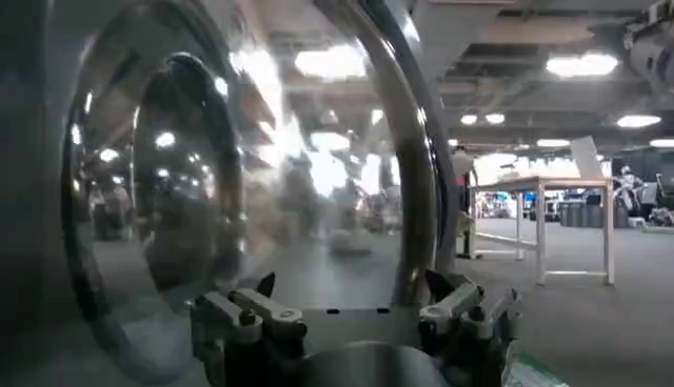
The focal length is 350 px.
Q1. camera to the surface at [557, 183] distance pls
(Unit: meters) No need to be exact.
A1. 2.38 meters.

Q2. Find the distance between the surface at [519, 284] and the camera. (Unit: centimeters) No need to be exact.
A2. 235 centimeters.

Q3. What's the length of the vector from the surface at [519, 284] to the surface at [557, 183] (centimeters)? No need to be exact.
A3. 74 centimeters.

